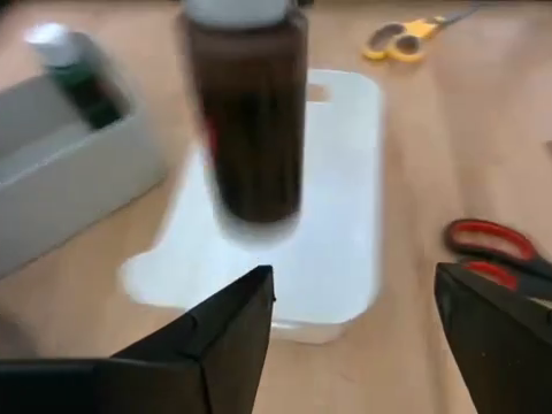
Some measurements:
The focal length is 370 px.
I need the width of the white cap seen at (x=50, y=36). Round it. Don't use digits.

three centimetres

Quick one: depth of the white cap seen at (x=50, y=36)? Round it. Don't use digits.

twenty-eight centimetres

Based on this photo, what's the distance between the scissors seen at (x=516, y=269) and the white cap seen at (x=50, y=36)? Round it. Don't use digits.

thirty-nine centimetres

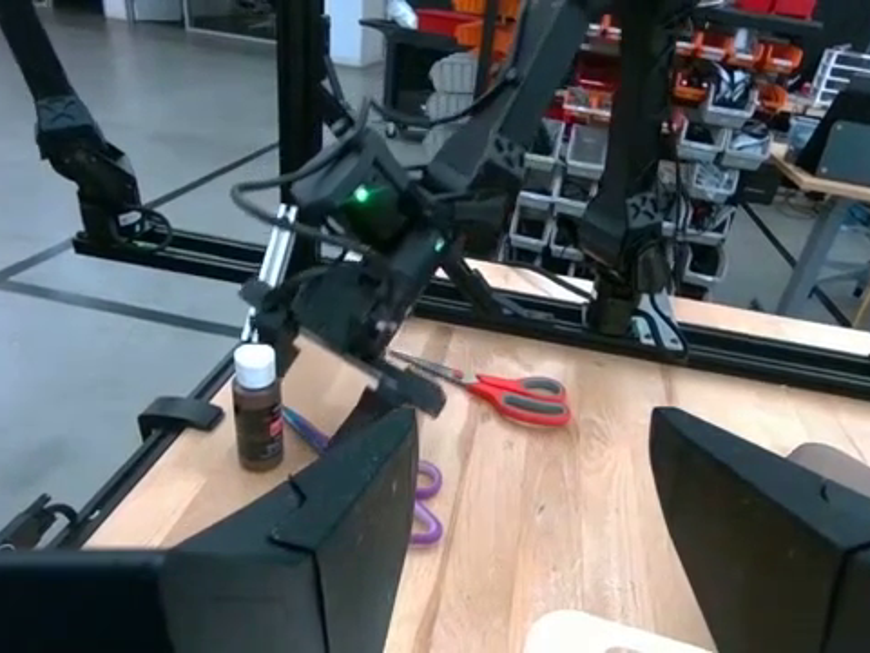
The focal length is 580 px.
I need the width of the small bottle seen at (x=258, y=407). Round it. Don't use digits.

three centimetres

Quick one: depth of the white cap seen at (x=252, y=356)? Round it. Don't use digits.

forty-one centimetres

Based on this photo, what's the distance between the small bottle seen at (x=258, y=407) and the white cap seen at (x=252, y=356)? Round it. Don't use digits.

four centimetres

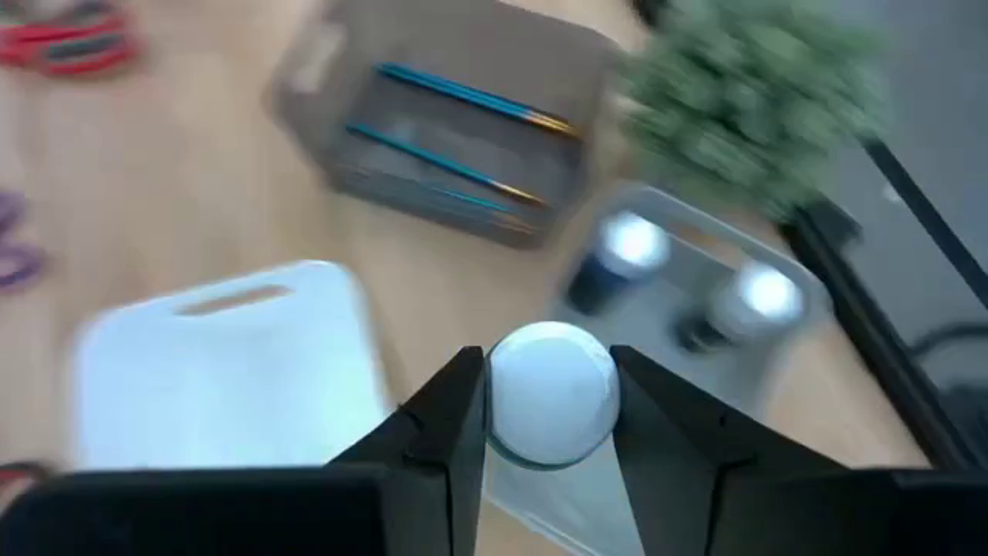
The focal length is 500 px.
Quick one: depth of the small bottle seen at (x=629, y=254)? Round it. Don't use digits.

twenty-five centimetres

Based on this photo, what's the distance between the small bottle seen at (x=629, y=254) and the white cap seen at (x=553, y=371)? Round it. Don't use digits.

seventeen centimetres

